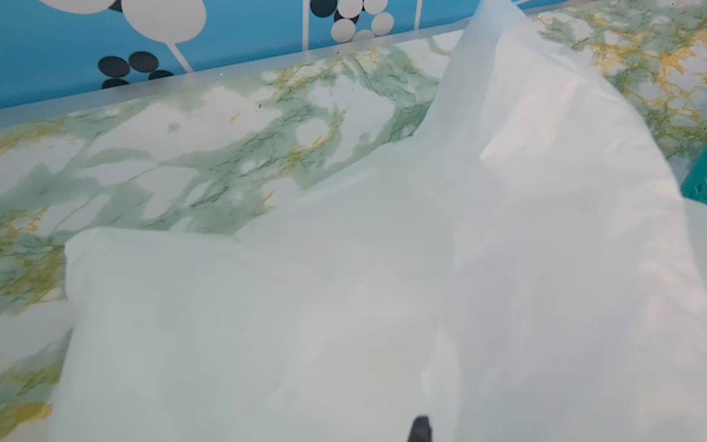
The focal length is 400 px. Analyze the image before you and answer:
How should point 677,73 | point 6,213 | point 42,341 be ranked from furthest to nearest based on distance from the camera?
1. point 677,73
2. point 6,213
3. point 42,341

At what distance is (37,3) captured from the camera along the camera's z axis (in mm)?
319

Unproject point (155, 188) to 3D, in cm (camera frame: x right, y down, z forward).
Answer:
(-13.6, -2.3, 32.0)

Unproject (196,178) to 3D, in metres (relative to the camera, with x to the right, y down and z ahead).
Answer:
(-0.110, -0.030, 0.324)

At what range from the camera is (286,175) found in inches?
12.77

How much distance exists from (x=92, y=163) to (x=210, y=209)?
0.090 metres

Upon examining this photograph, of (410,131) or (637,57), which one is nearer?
(410,131)

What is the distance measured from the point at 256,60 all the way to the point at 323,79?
78mm

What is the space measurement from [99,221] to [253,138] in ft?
0.370

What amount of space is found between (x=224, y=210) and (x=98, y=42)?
0.539 ft

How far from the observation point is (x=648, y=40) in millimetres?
394

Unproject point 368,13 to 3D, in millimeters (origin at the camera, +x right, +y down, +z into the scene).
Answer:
(18, -189, 391)

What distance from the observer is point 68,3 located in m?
0.323

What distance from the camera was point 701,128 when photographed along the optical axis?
0.346 metres

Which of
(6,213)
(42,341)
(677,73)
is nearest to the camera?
(42,341)

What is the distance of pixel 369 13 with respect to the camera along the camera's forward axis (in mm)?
391

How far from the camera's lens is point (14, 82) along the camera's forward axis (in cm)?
36.1

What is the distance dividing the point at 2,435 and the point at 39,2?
10.00 inches

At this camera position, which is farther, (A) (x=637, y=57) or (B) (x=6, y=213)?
(A) (x=637, y=57)

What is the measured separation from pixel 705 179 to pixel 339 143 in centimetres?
28.8

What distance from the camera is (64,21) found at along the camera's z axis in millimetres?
332

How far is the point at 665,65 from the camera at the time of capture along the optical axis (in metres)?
0.379

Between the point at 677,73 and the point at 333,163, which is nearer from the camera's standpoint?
the point at 333,163
